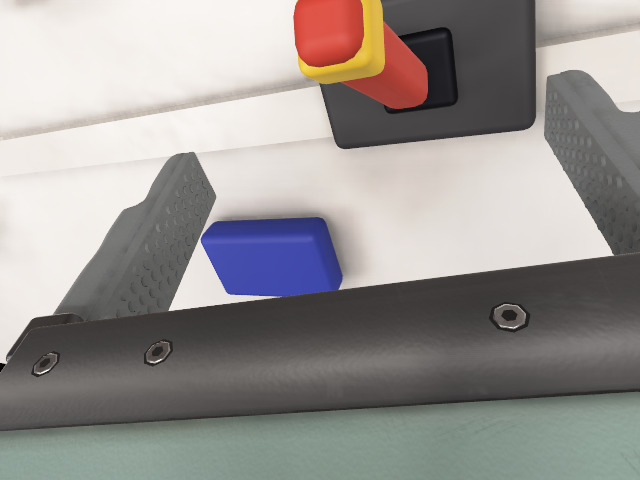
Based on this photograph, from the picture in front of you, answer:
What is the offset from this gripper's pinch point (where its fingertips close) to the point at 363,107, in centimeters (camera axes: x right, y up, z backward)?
(1.7, 6.1, -17.1)

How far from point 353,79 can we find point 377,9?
2.6 centimetres

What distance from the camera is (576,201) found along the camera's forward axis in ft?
1.10

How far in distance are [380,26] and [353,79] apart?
0.02m

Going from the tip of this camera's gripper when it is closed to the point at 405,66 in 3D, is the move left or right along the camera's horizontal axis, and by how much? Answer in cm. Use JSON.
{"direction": "right", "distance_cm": 2.7}

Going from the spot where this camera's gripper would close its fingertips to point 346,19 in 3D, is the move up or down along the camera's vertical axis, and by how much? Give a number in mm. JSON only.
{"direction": "up", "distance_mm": 44}

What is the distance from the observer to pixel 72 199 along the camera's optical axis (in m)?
0.53

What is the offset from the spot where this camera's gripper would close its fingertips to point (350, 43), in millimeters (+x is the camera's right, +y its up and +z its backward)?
(-3, 37, -9)

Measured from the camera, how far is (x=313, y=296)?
7.0 centimetres

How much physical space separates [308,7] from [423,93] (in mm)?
115

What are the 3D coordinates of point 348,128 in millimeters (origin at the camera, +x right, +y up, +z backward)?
(21, 81, -333)

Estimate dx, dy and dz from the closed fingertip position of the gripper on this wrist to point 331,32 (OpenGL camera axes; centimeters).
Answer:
(-0.9, 4.0, -0.8)

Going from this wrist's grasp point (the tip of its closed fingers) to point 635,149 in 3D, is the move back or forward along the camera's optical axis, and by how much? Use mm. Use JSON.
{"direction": "back", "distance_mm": 54}

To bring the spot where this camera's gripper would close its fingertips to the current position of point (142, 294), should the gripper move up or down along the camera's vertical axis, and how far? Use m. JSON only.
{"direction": "down", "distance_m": 0.045}

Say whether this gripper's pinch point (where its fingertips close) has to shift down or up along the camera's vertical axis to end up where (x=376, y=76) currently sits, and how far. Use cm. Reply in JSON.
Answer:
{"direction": "up", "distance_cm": 3.7}

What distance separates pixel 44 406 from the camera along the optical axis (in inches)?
2.65

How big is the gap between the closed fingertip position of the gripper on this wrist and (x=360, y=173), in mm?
236

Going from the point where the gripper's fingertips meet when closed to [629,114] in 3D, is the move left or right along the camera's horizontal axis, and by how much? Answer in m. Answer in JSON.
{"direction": "right", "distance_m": 0.057}

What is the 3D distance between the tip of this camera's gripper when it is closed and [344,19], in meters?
0.04

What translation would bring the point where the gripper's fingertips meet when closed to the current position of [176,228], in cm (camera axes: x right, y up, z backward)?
(-5.6, -2.8, 1.2)
